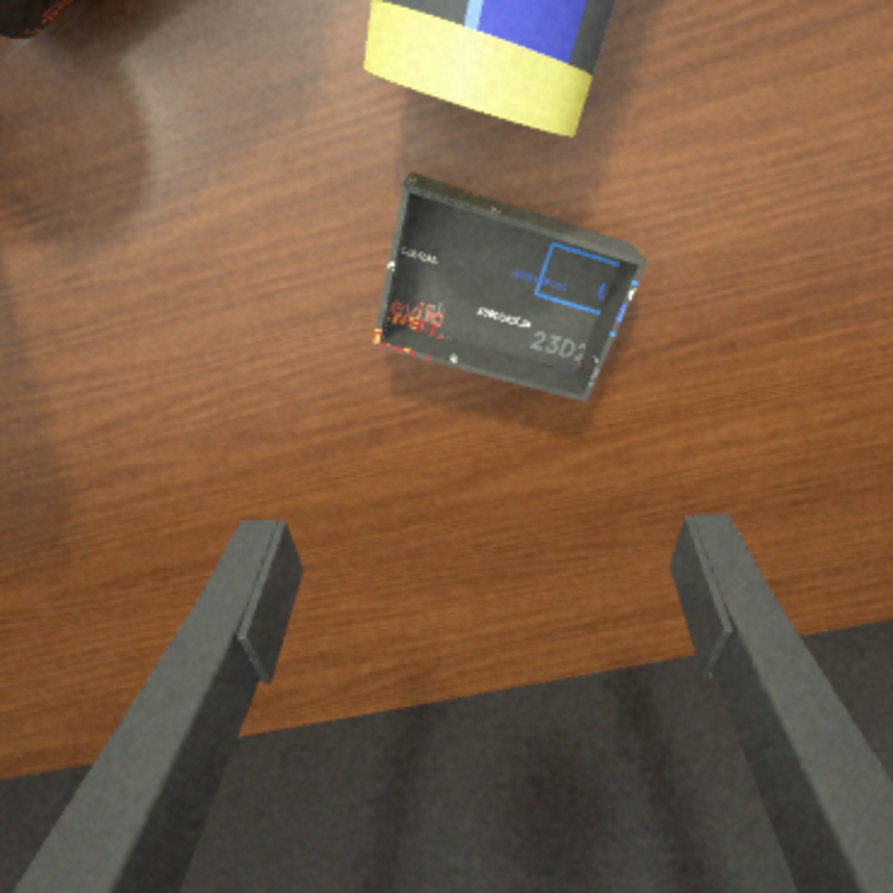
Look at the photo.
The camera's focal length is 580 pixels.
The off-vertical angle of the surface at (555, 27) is 60°.
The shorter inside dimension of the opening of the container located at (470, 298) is 5.3 cm.
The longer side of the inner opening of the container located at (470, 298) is 8.1 cm.
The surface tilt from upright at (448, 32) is 74°.
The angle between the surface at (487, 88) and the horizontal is 5°.
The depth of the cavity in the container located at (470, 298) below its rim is 2.2 cm.
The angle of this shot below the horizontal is 58°.
